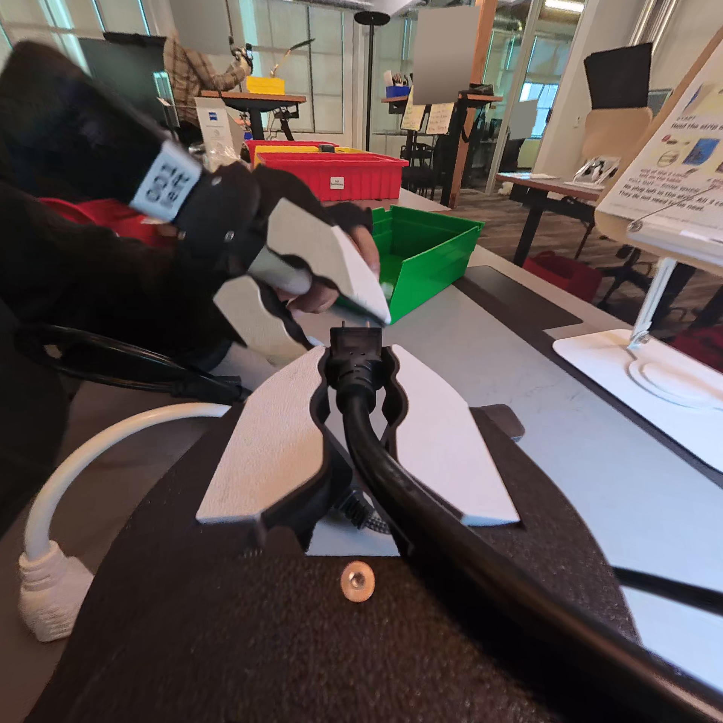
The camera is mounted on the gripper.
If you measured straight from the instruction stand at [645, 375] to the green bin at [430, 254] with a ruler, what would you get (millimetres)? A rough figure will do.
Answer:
Estimated: 306 millimetres.
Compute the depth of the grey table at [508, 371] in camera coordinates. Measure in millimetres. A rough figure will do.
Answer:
That's 380 millimetres.
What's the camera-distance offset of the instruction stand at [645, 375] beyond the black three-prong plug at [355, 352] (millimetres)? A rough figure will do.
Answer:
The instruction stand at [645, 375] is farther by 240 millimetres.
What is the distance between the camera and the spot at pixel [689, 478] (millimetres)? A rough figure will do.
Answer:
The spot at pixel [689, 478] sits about 270 millimetres away.
